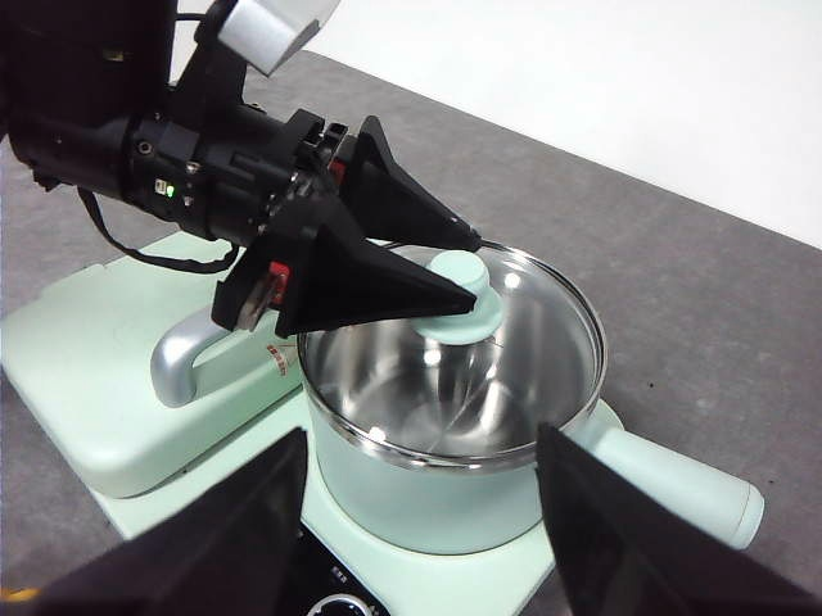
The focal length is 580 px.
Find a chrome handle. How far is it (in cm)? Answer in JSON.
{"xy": [175, 353], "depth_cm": 31.5}
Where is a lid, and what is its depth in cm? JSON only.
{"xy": [527, 362], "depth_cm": 32.8}
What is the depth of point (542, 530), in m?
0.32
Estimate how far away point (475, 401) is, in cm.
33.2
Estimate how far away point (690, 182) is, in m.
0.68
